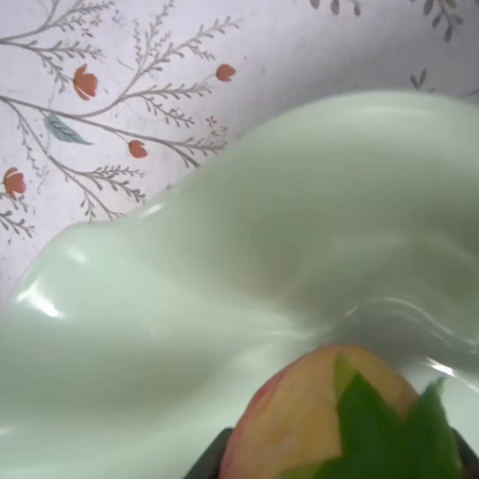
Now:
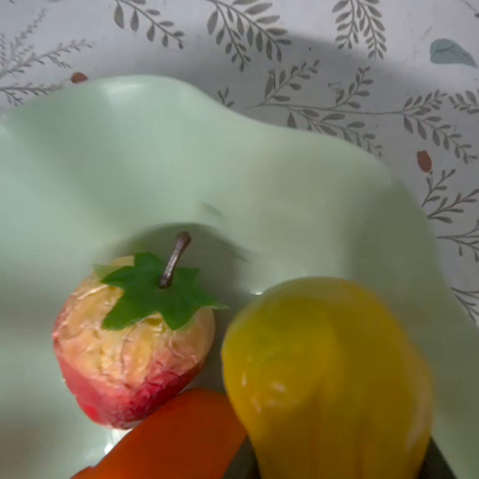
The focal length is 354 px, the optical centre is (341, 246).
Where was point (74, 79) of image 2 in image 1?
[220, 74]
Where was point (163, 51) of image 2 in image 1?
[332, 22]
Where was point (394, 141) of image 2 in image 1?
out of view
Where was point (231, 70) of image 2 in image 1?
[432, 41]
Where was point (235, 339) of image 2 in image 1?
moved
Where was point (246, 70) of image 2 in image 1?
[454, 38]
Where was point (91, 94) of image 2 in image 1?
[303, 137]
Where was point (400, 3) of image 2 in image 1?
out of view
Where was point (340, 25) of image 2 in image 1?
out of view
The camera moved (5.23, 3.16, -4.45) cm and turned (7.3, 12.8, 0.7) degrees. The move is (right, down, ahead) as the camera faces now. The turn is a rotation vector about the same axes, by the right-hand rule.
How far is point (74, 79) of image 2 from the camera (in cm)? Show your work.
In image 1: (220, 74)
Lens distortion: small, but non-square pixels can throw off triangulation
Depth by eye ≈ 16.2 cm
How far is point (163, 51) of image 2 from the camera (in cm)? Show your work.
In image 1: (332, 22)
Lens distortion: small, but non-square pixels can throw off triangulation
Depth by eye ≈ 16.2 cm
